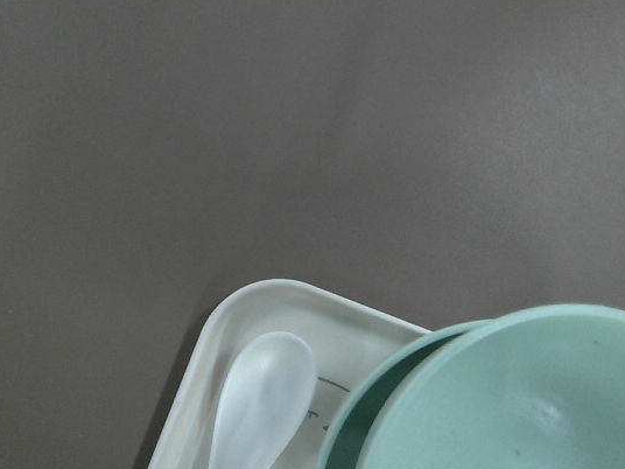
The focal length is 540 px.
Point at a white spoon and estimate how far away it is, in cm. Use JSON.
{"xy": [269, 383], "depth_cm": 22.2}
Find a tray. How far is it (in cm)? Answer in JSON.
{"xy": [350, 336], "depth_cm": 23.9}
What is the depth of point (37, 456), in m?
0.23
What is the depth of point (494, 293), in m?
0.25
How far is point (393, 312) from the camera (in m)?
0.25
